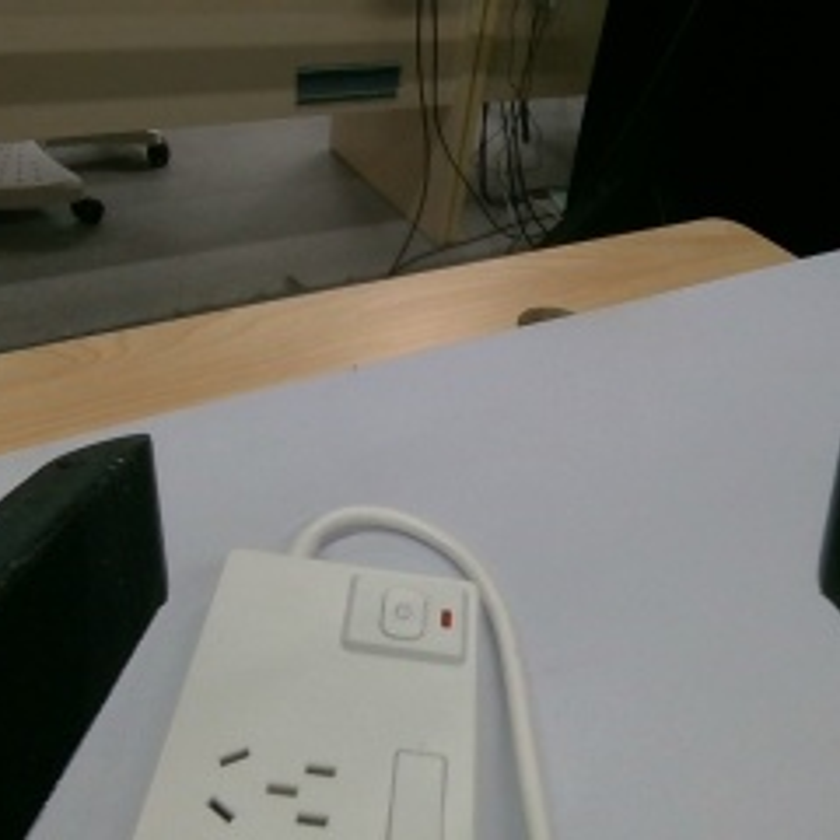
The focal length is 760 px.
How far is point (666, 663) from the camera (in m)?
0.269
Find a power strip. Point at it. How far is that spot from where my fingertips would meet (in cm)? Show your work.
Where the fingertips would meet: at (478, 470), depth ≈ 11.4 cm
Power strip: at (323, 726), depth ≈ 21.1 cm
Ahead = object depth − fingertip depth = 21.1 − 11.4 = 9.7 cm
Right of the fingertips ≈ -3.5 cm
Down from the fingertips ≈ 7.7 cm
Total distance = √(ahead² + right² + down²) = √(9.7² + (-3.5)² + 7.7²) = 12.9 cm
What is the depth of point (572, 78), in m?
1.588
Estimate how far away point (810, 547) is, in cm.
31.9
